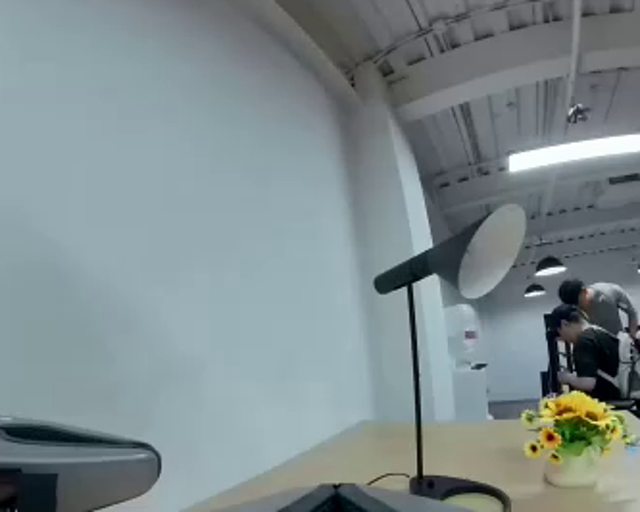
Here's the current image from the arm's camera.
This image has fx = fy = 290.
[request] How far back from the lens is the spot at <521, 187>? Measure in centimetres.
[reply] 314.9 centimetres or so.
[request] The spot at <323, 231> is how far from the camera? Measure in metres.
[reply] It's roughly 1.231 metres from the lens.
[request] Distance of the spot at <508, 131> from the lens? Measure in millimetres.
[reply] Approximately 2601 millimetres.
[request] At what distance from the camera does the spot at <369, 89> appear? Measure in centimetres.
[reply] Its depth is about 189.1 centimetres.
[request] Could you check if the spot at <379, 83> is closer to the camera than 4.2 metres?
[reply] yep
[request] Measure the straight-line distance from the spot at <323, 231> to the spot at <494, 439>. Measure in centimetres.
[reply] About 97.6 centimetres.
